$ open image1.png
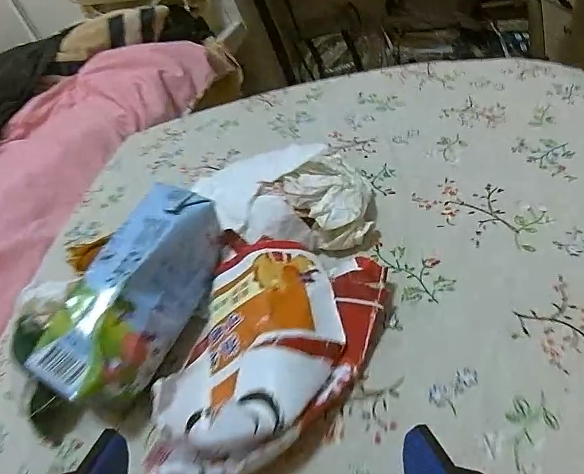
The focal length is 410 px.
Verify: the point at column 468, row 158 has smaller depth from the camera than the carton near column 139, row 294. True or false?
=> false
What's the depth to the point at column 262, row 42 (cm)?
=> Its depth is about 121.2 cm.
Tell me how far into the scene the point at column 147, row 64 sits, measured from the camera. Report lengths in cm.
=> It's roughly 61.1 cm from the lens.
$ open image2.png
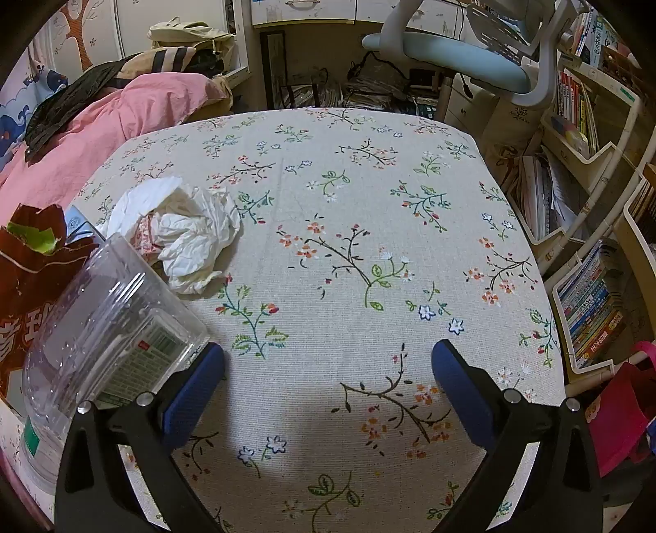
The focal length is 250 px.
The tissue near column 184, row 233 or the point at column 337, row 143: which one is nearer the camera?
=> The tissue near column 184, row 233 is in front.
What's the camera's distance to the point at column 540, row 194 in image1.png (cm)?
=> That's 21.4 cm.
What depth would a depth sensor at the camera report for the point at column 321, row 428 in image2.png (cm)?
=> Somewhere near 9.4 cm.
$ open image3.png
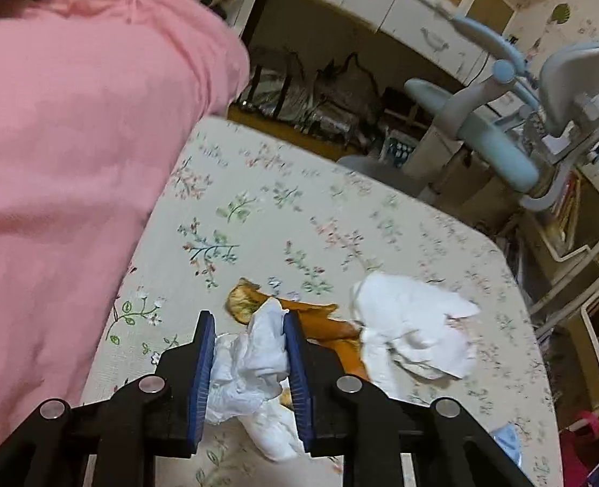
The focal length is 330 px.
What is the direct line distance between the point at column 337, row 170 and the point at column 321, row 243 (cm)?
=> Best guess: 13.5 cm.
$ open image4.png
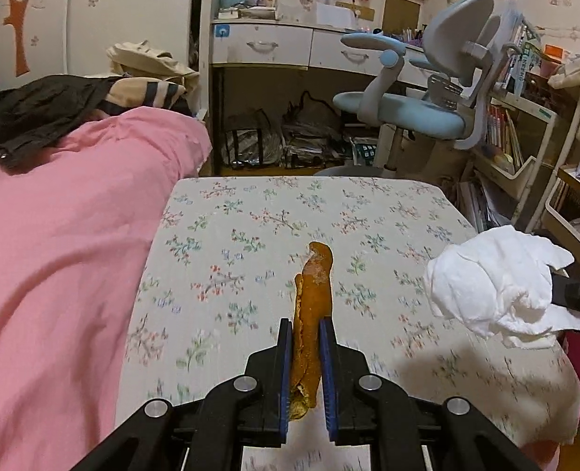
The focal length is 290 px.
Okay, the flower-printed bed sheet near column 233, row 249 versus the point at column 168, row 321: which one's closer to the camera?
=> The point at column 168, row 321 is closer to the camera.
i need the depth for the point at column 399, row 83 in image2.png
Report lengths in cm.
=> Somewhere near 111.0 cm.
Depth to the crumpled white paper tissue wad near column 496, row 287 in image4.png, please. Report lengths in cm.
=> I'd say 12.2 cm.
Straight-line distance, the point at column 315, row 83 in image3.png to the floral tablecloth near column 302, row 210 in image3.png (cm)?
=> Close to 129.1 cm.
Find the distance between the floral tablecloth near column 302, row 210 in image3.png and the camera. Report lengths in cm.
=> That's 29.9 cm.
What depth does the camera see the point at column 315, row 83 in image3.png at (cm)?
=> It's about 138.5 cm away.
